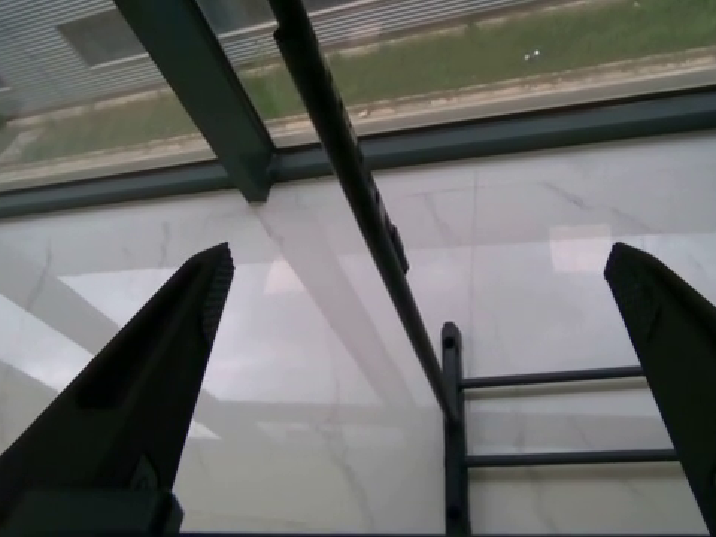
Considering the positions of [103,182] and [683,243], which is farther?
[103,182]

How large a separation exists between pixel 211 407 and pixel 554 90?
3.871 ft

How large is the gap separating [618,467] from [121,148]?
1.676 metres

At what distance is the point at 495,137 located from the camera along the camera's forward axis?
1352 mm

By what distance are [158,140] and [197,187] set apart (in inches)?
7.64

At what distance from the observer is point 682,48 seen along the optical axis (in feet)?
3.820

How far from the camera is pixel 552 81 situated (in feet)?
4.170

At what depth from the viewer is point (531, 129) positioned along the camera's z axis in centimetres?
133.0

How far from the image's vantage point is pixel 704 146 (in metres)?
1.206

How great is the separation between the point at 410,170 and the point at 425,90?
235mm

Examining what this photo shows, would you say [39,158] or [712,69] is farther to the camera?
[39,158]

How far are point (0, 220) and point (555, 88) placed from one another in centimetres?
198.7

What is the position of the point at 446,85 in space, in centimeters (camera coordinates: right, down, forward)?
(24.6, -50.5, 133.1)

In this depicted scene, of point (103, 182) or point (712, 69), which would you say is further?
point (103, 182)

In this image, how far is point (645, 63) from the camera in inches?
47.20

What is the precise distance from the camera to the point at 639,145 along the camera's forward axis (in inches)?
49.76

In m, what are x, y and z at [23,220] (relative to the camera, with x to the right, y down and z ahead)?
(-1.234, -0.179, 1.830)

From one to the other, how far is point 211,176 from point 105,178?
0.469 metres

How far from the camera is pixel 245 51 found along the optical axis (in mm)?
1352

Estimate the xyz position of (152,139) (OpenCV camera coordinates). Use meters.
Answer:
(-0.667, -0.421, 1.607)

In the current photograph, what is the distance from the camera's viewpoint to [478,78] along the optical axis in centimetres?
130.2
